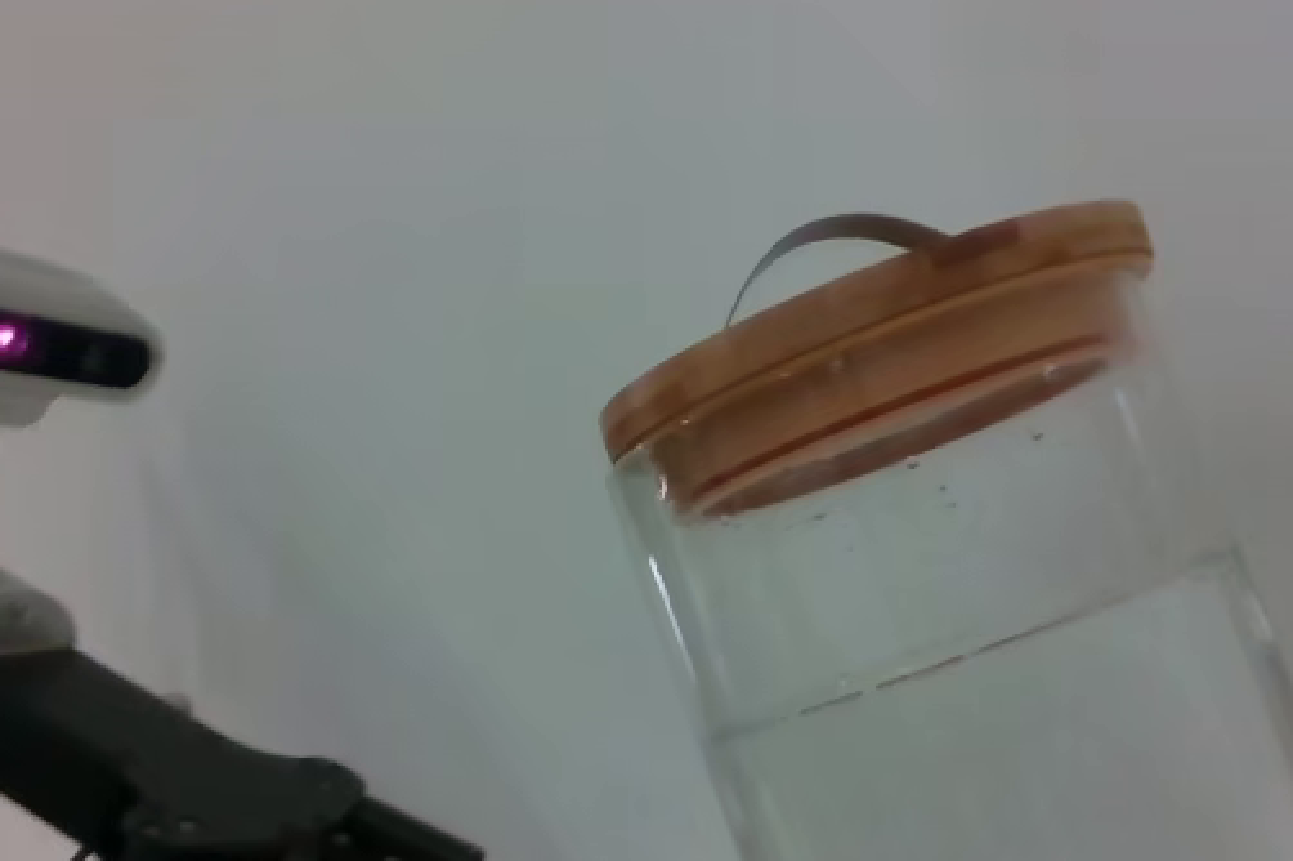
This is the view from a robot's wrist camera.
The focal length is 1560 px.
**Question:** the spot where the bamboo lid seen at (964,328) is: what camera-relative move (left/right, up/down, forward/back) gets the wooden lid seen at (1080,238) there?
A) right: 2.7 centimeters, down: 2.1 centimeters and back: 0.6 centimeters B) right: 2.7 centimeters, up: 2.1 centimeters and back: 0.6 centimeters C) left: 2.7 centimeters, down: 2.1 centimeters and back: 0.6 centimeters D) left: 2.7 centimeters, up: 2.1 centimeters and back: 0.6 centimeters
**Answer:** C)

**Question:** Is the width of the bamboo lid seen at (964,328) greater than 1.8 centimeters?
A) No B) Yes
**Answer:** B)

